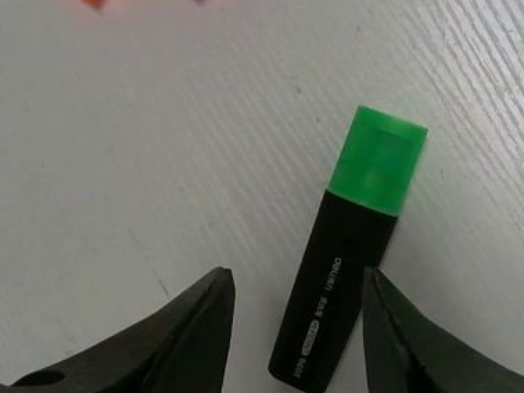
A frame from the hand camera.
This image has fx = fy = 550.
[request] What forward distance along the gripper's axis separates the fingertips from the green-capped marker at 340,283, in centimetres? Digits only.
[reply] 2.4
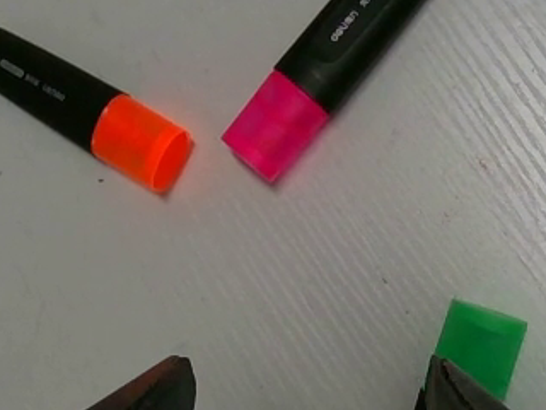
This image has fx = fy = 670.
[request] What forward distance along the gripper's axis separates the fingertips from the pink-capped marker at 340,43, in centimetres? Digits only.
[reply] 13.4
